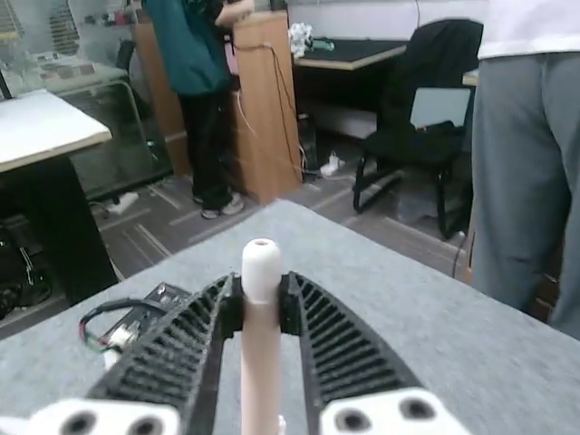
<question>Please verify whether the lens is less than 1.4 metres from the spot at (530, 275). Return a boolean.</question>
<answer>True</answer>
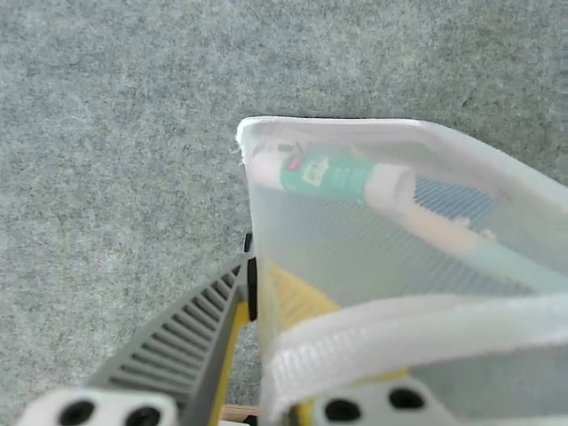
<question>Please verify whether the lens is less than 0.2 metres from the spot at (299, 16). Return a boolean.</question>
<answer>False</answer>
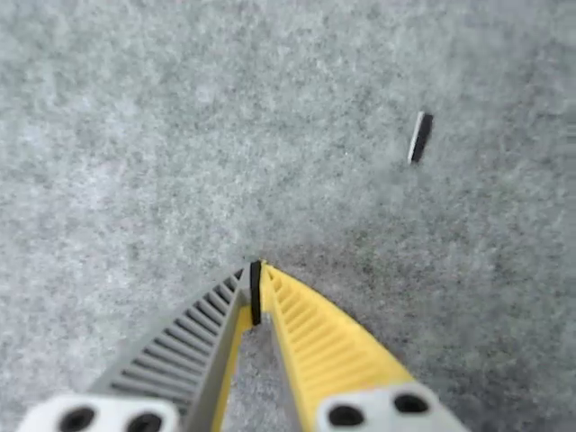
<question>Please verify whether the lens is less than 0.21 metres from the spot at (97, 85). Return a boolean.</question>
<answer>True</answer>
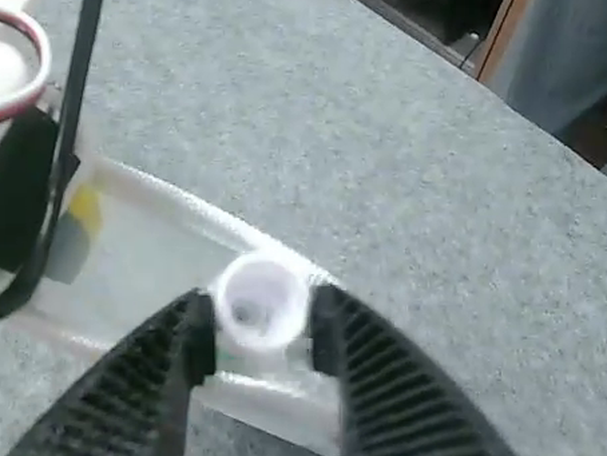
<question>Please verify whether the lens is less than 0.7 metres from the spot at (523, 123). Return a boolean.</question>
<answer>True</answer>
